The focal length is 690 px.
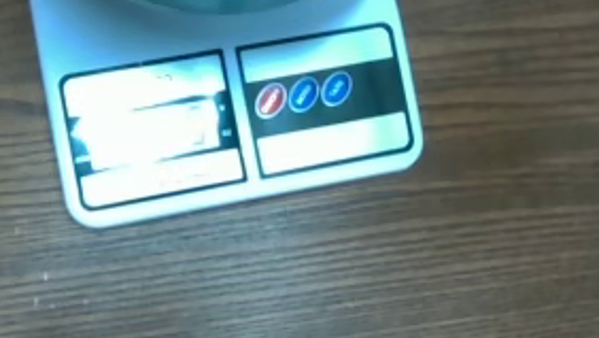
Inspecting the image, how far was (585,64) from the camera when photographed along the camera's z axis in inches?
13.55

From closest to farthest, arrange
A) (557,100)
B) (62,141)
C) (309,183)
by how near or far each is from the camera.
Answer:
(62,141) < (309,183) < (557,100)

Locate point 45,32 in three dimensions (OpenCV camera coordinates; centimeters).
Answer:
(-10.4, -5.6, 27.5)

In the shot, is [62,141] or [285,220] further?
[285,220]

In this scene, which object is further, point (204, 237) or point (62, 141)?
point (204, 237)

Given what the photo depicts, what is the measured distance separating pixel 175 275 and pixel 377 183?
9.7 centimetres

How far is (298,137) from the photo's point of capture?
0.29 meters

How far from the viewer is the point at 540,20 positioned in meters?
0.34

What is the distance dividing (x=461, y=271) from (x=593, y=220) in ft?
0.22

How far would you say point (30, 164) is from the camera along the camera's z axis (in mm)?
283

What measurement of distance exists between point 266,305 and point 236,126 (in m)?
0.08

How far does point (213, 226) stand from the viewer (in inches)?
11.57

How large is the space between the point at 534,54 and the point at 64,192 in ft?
0.74

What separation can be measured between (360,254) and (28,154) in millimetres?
149

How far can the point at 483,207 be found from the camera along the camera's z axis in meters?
0.32

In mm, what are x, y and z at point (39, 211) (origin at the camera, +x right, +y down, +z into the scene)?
(-110, 18, 280)

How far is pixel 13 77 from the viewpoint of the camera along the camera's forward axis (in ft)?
0.95

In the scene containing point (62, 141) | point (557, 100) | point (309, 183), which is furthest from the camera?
point (557, 100)

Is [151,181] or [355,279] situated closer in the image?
[151,181]

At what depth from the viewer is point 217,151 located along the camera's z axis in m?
0.28

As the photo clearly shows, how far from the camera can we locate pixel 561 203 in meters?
0.33

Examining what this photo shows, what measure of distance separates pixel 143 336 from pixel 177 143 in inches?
3.20

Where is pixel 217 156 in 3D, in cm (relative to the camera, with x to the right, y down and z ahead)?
(-3.4, -0.5, 28.4)
